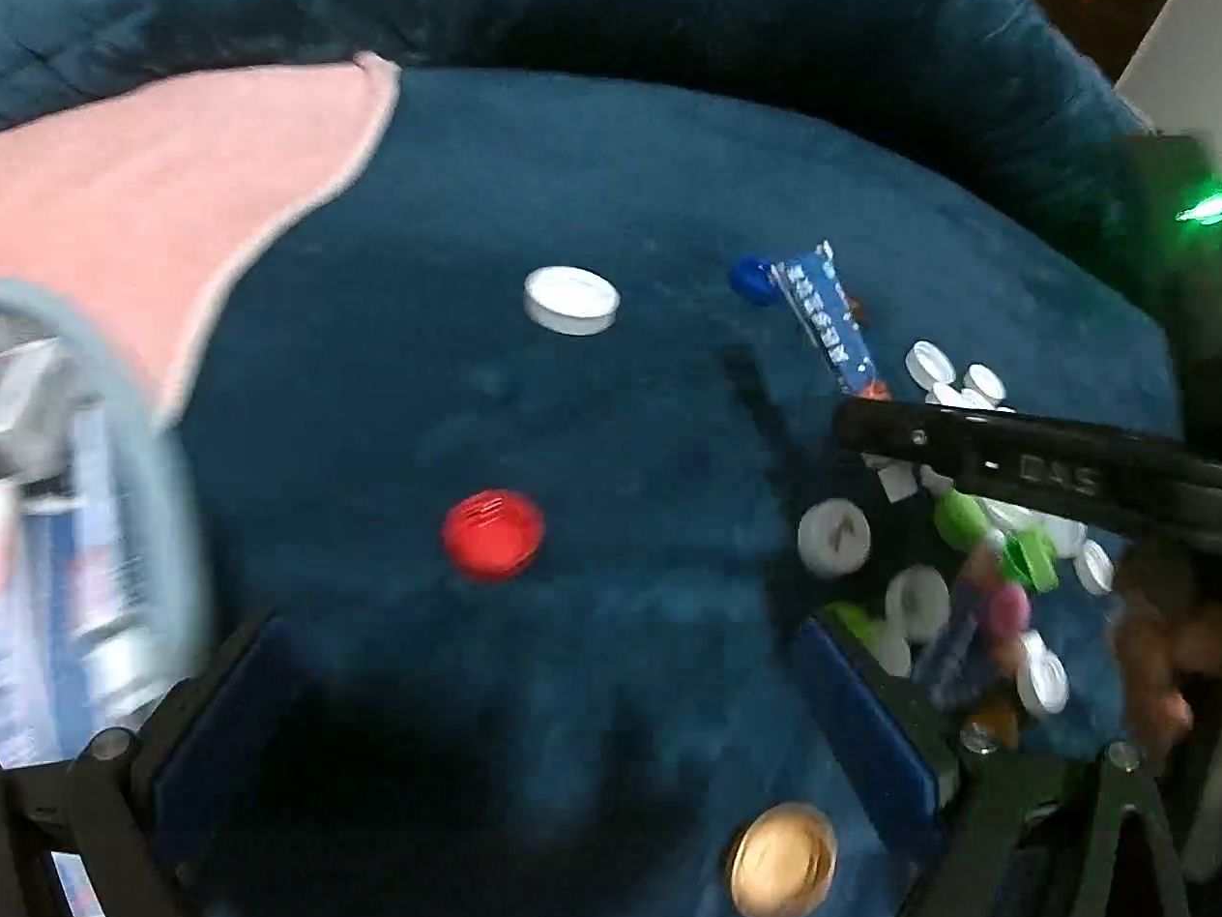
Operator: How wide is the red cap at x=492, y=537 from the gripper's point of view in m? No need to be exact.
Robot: About 0.03 m.
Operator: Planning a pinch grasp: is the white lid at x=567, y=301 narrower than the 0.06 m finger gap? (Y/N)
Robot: Y.
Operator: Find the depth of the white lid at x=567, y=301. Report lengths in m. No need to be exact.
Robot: About 0.24 m.
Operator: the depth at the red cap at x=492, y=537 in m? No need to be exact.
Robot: About 0.18 m.
